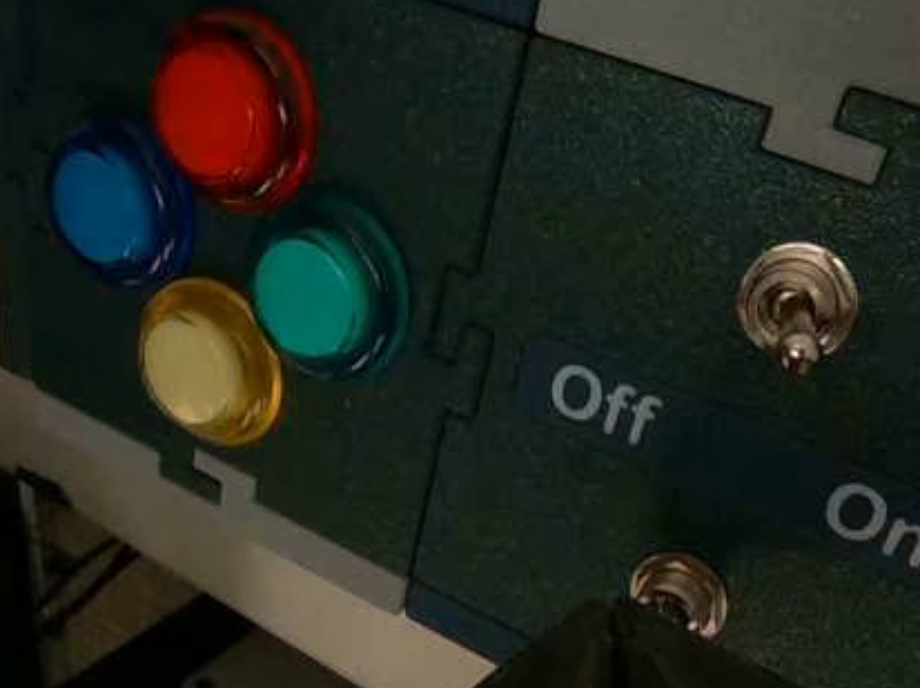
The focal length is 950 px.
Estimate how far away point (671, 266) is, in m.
0.141
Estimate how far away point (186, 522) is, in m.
0.334
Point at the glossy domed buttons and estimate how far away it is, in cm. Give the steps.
Location: (221, 107)
Opposite edges: (235, 10), (235, 210)
Apparent size = 210 − 10 = 200 px
Physical size ≈ 3.2 cm
Distance = focal length × physical size ÷ apparent size = 950 × 3.2 ÷ 200 = 15.2 cm
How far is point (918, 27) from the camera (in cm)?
11.7
